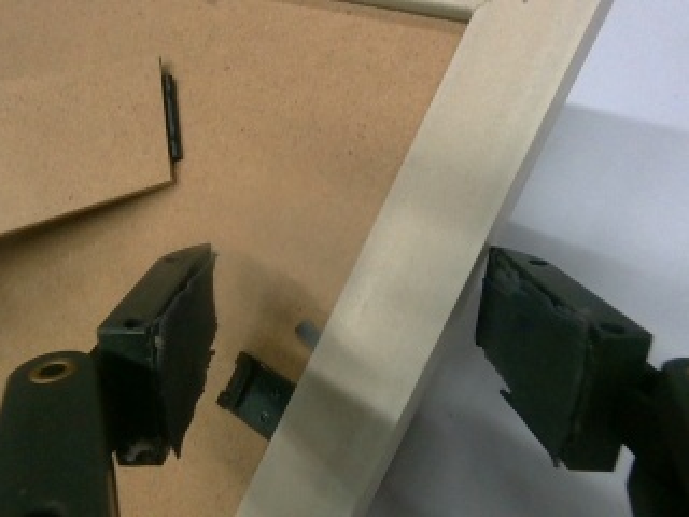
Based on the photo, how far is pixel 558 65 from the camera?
0.09 m

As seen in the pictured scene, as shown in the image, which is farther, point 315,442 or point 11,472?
point 315,442

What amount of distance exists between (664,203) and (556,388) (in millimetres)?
115

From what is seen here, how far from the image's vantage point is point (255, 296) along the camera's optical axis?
0.11 m

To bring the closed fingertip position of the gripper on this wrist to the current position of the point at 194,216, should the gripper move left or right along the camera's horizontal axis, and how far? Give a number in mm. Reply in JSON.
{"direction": "left", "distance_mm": 38}

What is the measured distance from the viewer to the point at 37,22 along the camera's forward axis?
162 mm

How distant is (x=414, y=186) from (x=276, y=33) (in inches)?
2.35

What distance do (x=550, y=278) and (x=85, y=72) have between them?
0.417 feet

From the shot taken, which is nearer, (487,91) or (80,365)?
(80,365)

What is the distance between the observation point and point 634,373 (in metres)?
0.07

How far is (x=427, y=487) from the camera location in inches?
5.13

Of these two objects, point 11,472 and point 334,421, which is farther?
point 334,421

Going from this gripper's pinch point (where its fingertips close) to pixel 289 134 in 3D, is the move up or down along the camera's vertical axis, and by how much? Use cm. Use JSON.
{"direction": "up", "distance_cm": 3.8}

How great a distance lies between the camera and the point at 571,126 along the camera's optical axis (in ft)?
0.59

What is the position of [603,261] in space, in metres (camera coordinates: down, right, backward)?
(0.001, 0.080, -0.152)

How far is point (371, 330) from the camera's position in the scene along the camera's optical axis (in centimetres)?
10.0

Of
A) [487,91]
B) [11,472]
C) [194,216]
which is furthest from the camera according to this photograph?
[194,216]

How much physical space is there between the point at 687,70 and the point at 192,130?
178 mm

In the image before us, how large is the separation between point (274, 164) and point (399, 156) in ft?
0.10

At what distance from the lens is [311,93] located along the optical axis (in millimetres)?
118

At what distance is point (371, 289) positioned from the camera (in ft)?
0.33

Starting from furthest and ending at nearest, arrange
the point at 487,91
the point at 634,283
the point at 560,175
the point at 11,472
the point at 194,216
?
1. the point at 560,175
2. the point at 634,283
3. the point at 194,216
4. the point at 487,91
5. the point at 11,472

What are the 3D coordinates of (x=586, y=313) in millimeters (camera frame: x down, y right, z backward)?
(8, 35, -71)

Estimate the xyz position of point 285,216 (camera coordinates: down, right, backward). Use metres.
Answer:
(-0.010, -0.015, -0.115)

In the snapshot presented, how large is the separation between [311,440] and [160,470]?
4.8cm

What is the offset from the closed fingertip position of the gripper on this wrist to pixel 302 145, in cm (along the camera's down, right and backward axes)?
(-3.5, -0.9, -0.4)

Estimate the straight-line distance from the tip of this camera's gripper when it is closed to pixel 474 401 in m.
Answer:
0.06
